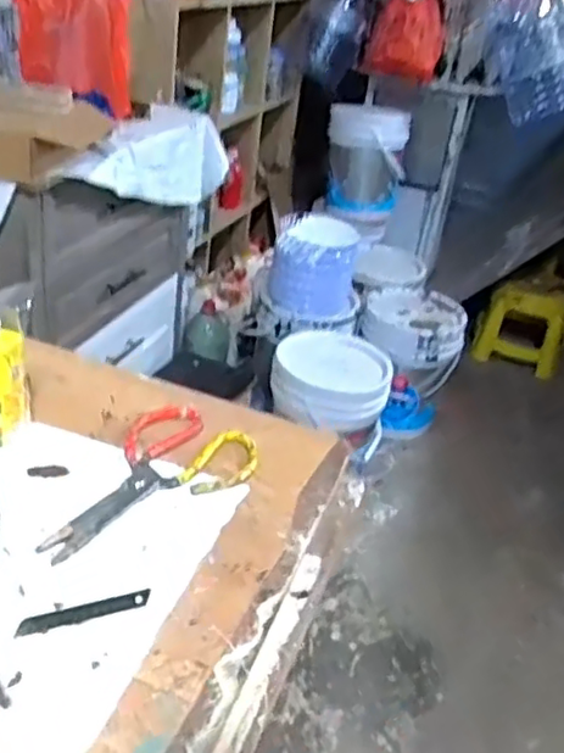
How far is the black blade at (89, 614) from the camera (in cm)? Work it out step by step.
Edges: (16, 629), (149, 598)
Real size parallel to the image plane ≈ 10.1 cm
Size in the image = √((149 − 16)² + (629 − 598)²) = 137 px
Focal length ≈ 740 px
Distance = focal length × real size / size in the image = 740 × 10.1 / 137 = 54.6 cm
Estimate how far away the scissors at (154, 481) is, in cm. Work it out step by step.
Edges: (35, 550), (258, 453)
Real size parallel to the image plane ≈ 22.1 cm
Size in the image = √((258 − 35)² + (550 − 453)²) = 243 px
Distance = focal length × real size / size in the image = 740 × 22.1 / 243 = 67.3 cm
